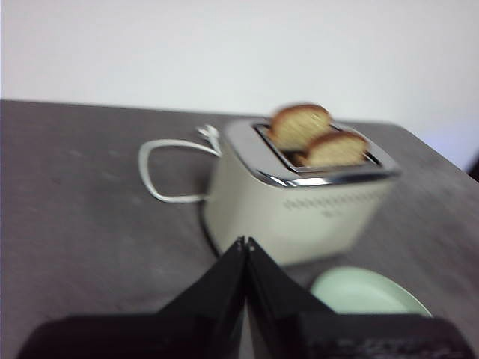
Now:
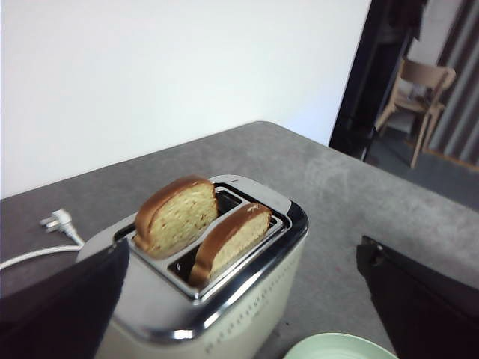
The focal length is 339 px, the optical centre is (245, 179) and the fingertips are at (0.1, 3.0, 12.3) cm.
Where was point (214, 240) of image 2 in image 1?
[318, 138]
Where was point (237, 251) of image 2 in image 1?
[331, 161]
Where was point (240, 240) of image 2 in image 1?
[337, 153]
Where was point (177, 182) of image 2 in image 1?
[306, 103]
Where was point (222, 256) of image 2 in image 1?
[319, 154]
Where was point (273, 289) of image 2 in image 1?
[348, 205]
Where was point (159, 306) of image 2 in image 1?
[268, 163]
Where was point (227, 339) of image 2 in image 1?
[303, 213]
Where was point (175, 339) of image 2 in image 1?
[272, 180]
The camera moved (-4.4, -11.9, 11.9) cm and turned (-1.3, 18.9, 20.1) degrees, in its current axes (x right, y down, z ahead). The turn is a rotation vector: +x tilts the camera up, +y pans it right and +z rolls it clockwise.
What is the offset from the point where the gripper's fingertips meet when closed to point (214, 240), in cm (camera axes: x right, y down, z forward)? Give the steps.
Same point in image 1: (318, 138)
Lens distortion: small
With the camera's turn undone = (318, 138) rotated by (1.3, -18.9, -20.1) degrees = (187, 128)
Disparity in y = 128 - 240 = -112 px
Pixels from centre = 128 - 179 = -51 px
Depth = (focal length * move down - pixels from centre * move ahead) / disparity = (339 * (-11.9) - (-51) * 11.9) / (-112) = (-4034.1 - (-606.9)) / (-112) = -3427.2 / (-112) = 30.6 cm
Right of the camera = (x - centre x) * depth / focal length = (214 - 245) * 30.6 / 339 = -2.8 cm
Down from the camera = (y - centre y) * depth / focal length = (240 - 179) * 30.6 / 339 = 5.5 cm
Offset = (right, down, depth) - fingertips = (-2.8, 5.5, 30.6) - (0.1, 3.0, 12.3) = (-2.9, 2.5, 18.3) cm
Is that point where the fingertips would close? no
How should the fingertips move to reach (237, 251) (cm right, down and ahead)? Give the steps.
Same point in image 1: (331, 161)
Lens distortion: small
With the camera's turn undone = (331, 161) rotated by (1.3, -18.9, -20.1) degrees = (207, 145)
Disparity in y = 145 - 251 = -106 px
Pixels from centre = 145 - 179 = -34 px
Depth = (focal length * move down - pixels from centre * move ahead) / disparity = (339 * (-11.9) - (-34) * 11.9) / (-106) = (-4034.1 - (-404.6)) / (-106) = -3629.5 / (-106) = 34.2 cm
Right of the camera = (x - centre x) * depth / focal length = (237 - 245) * 34.2 / 339 = -0.8 cm
Down from the camera = (y - centre y) * depth / focal length = (251 - 179) * 34.2 / 339 = 7.3 cm
Offset = (right, down, depth) - fingertips = (-0.8, 7.3, 34.2) - (0.1, 3.0, 12.3) = (-0.9, 4.3, 21.9) cm
Is that point where the fingertips would close? no
